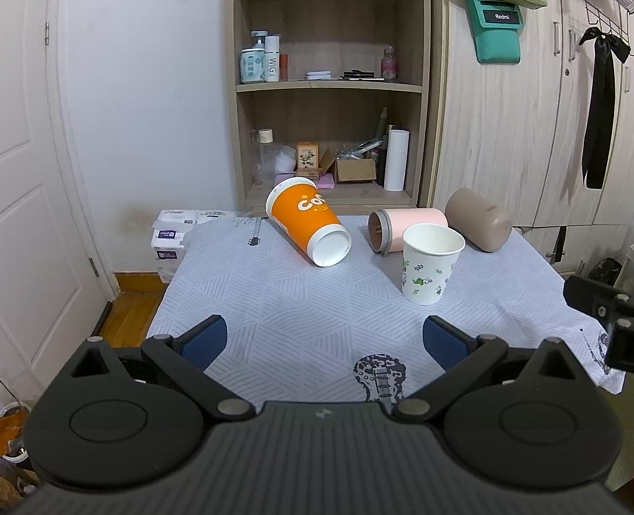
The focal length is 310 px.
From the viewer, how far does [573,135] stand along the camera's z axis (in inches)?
24.75

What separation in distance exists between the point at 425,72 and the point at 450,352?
2.471 feet

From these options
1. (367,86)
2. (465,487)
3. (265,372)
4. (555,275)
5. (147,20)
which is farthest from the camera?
(147,20)

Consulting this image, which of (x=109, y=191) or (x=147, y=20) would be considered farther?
(x=109, y=191)

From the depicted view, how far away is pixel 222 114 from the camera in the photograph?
100.1 centimetres

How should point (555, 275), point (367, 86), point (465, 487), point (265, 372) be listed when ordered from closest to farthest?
1. point (465, 487)
2. point (265, 372)
3. point (555, 275)
4. point (367, 86)

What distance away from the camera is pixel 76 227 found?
1079 mm

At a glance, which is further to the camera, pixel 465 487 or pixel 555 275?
pixel 555 275

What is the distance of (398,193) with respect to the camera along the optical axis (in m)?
0.867

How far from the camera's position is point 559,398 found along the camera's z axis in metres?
0.050

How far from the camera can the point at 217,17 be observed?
791mm

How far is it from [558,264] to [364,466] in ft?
4.130

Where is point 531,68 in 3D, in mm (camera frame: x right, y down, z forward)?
(566, -492, 538)

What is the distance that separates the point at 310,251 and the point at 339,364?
6.34 inches

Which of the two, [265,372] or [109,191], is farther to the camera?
[109,191]

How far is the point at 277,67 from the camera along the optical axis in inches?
26.19

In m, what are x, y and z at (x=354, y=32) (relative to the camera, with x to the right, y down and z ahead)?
(0.118, -0.721, 0.783)

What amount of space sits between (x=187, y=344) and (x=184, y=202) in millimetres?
1235

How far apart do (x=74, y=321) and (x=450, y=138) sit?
157.3cm

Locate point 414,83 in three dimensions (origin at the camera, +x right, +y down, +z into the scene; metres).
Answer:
(0.262, -0.464, 0.697)

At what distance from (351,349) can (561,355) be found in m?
0.244

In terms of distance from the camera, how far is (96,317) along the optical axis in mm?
1199

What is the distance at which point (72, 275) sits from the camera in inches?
41.06
